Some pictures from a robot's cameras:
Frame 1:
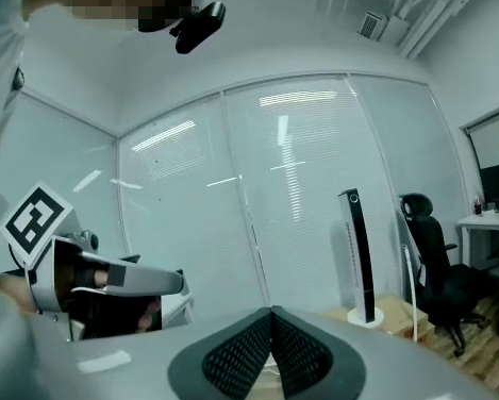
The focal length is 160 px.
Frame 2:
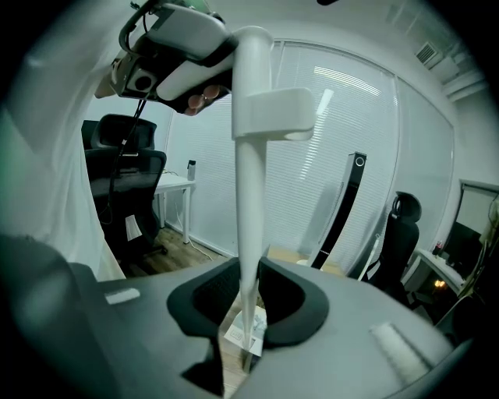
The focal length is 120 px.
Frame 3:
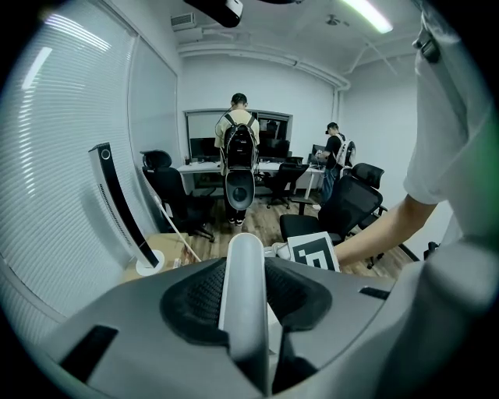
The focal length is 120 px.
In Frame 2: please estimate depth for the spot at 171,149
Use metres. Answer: 1.20 metres
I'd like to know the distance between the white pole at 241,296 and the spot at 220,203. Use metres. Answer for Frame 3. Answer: 2.26 metres
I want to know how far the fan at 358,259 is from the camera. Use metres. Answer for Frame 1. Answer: 0.72 metres
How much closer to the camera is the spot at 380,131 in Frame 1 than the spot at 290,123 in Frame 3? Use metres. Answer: 1.07 metres
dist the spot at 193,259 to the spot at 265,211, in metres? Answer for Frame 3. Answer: 1.45 metres
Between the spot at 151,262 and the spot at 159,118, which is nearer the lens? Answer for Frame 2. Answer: the spot at 151,262
